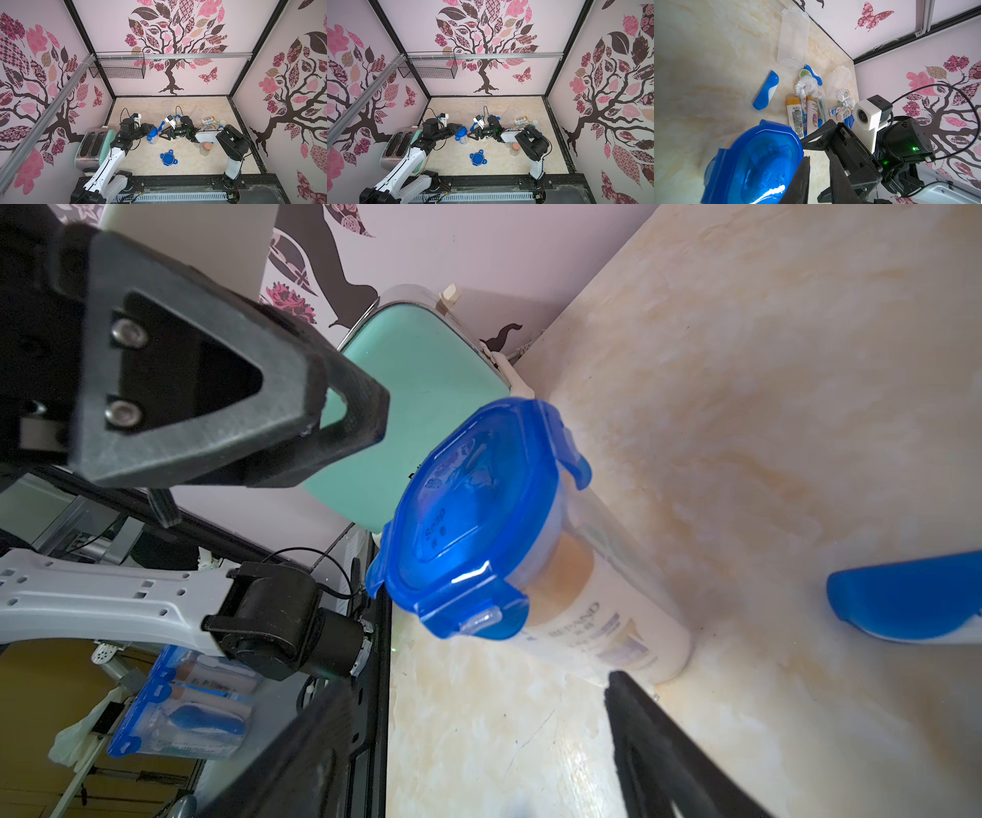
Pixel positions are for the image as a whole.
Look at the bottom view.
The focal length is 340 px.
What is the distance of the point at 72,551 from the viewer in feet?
2.169

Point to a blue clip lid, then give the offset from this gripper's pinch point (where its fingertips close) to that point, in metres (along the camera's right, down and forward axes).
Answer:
(478, 507), offset (-0.001, -0.048, 0.021)

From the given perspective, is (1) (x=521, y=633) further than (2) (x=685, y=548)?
No

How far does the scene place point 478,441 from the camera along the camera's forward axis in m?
0.137

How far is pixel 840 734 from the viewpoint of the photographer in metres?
0.131

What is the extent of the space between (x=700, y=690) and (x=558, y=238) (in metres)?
0.531

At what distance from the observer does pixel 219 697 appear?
0.538 metres

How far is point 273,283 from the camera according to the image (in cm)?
46.5

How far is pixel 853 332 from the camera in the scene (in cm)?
19.6

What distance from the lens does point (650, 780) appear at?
0.246 feet

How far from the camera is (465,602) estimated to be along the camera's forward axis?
10.8 centimetres

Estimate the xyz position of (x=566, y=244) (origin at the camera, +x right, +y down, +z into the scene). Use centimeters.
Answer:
(12.5, -33.6, 48.8)

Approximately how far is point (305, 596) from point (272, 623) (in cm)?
3.9

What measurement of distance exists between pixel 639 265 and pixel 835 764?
0.433 metres

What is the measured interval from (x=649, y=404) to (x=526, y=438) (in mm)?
213

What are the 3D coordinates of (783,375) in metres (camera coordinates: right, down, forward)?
(0.190, -0.071, 0.213)

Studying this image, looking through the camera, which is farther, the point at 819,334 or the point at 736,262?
the point at 736,262
